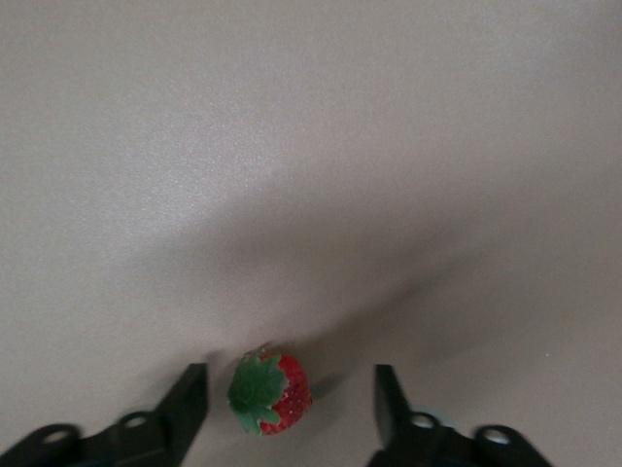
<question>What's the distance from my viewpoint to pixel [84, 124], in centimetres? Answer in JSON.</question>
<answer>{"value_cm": 14.7}</answer>
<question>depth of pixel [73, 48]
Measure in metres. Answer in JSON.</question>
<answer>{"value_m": 0.144}</answer>
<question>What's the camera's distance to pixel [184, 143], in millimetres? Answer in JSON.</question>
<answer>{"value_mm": 151}</answer>
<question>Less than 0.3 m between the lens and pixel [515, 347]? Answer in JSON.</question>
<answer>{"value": true}</answer>
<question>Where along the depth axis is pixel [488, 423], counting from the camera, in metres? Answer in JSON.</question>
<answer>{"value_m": 0.174}</answer>
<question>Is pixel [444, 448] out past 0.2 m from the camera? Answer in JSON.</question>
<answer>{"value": false}</answer>
